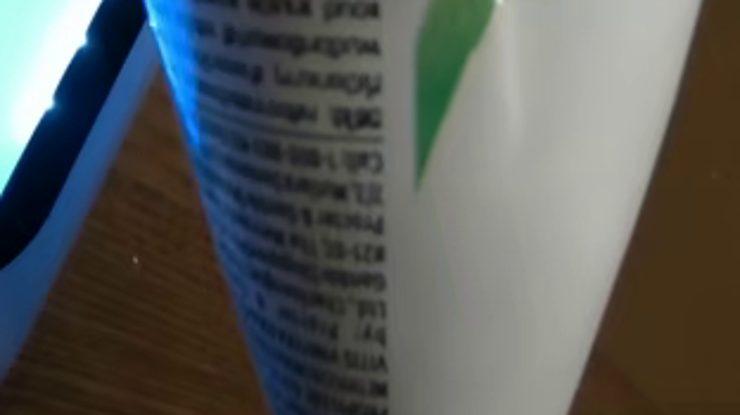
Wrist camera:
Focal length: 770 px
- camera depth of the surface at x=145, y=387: 7.7 inches
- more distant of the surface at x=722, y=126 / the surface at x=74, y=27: the surface at x=722, y=126
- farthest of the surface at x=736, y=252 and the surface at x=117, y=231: the surface at x=736, y=252
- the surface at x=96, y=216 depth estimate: 7.4 inches
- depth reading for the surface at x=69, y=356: 7.0 inches
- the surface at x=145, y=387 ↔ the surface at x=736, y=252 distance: 10.9 inches
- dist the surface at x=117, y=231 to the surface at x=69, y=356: 1.2 inches
